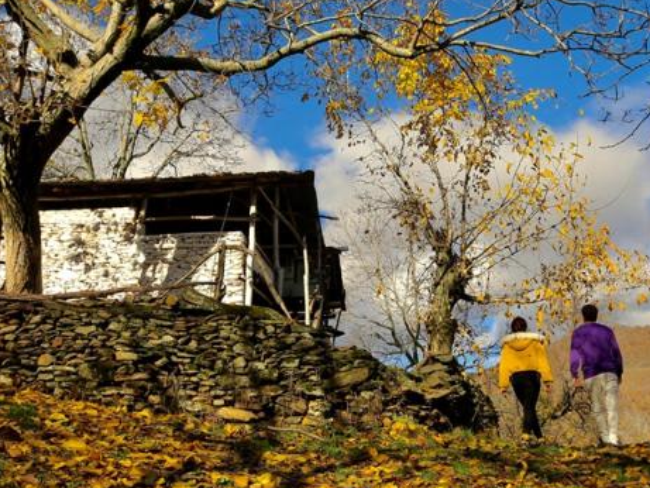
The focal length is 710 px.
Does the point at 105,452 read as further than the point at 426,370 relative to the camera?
No

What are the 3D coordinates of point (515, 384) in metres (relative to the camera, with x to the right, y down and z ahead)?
(2.64, 1.95, 9.75)

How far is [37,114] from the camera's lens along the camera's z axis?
11368 mm

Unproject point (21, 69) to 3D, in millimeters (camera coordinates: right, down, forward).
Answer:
(-4595, -2646, 11072)

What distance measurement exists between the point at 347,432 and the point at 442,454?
6.78 feet

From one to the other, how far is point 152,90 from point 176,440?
709cm

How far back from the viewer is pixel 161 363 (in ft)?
34.7

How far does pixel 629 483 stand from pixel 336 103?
9379 millimetres

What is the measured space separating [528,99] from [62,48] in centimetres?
993

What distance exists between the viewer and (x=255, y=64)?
38.7 ft

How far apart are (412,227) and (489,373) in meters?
8.59

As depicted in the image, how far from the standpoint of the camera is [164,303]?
11.7m

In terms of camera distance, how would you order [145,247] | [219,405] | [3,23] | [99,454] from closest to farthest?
1. [99,454]
2. [219,405]
3. [3,23]
4. [145,247]

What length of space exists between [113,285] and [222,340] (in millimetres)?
6665

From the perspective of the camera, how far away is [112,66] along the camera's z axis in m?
11.4

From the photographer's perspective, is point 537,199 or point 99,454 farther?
point 537,199

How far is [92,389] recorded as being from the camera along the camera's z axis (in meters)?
10.2

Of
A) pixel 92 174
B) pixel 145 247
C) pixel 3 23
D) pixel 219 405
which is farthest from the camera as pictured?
pixel 92 174

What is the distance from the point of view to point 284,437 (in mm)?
8986

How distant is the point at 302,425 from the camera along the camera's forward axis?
982 cm

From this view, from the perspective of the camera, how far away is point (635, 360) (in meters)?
50.5

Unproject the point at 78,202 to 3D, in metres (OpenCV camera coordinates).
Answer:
(-6.04, -1.02, 17.81)

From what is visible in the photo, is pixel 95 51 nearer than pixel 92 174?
Yes
